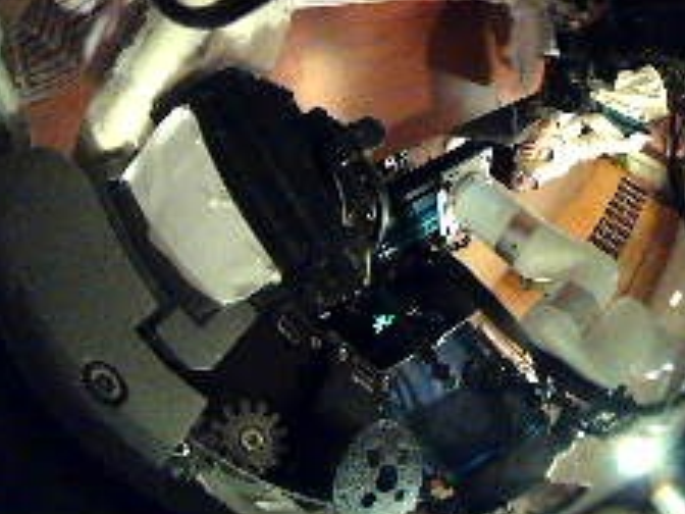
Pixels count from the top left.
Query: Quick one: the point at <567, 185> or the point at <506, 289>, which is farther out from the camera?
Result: point at <506, 289>
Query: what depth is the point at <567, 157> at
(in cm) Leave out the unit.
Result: 63.3
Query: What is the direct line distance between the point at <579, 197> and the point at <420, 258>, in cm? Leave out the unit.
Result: 528.2
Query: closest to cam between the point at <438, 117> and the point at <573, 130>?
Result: point at <438, 117>
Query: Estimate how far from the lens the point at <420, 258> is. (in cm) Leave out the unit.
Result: 51.4
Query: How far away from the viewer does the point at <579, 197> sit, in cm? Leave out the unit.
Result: 317.2
